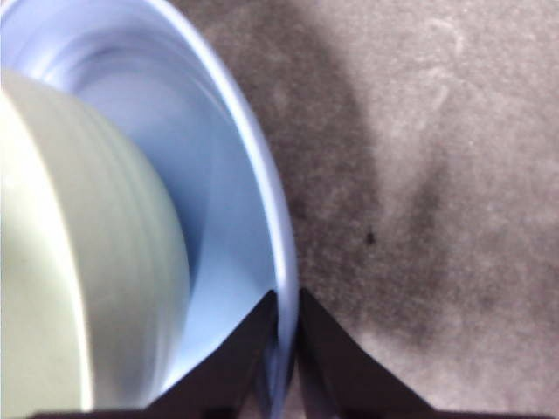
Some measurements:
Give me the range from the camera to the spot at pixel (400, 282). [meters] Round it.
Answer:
0.11
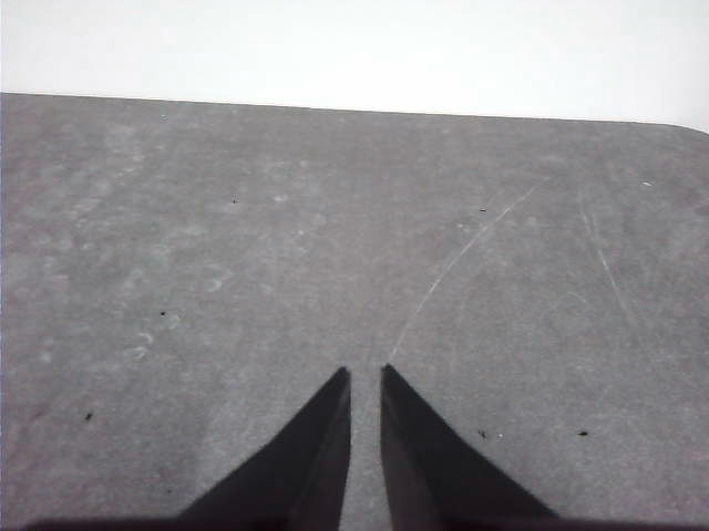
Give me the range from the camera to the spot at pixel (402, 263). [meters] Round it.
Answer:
0.38
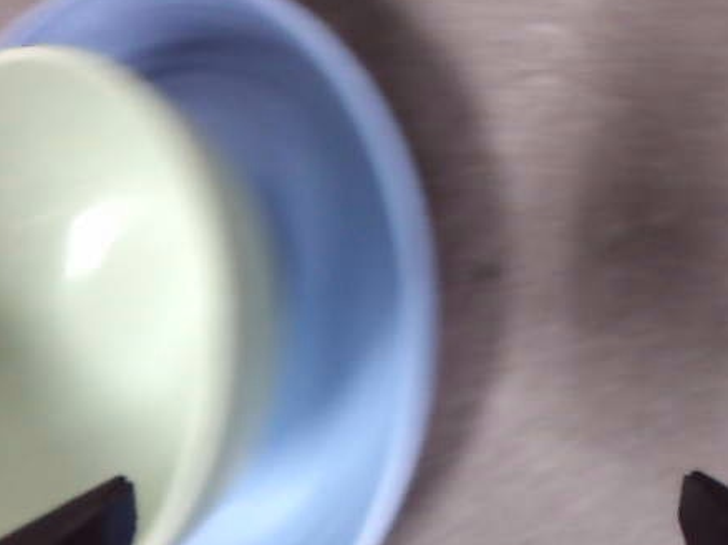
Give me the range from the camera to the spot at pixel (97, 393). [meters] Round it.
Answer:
0.24
